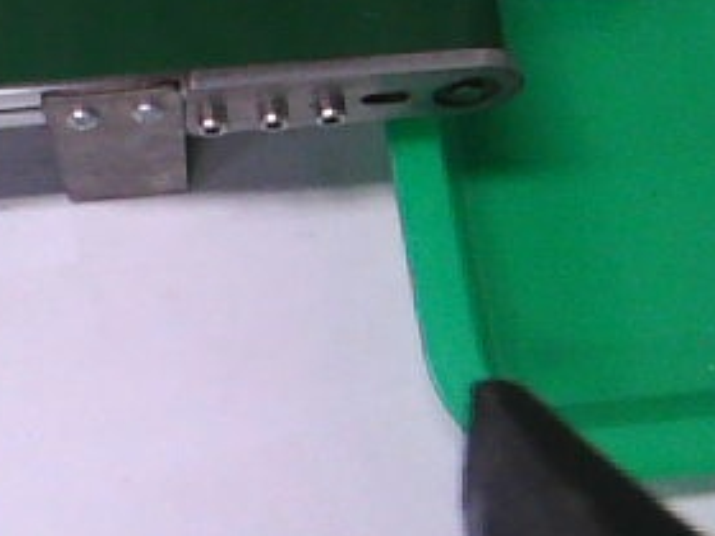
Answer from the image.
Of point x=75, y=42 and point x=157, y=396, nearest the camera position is point x=75, y=42.
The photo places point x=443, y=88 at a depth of 303 millimetres.
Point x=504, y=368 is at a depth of 345 millimetres.
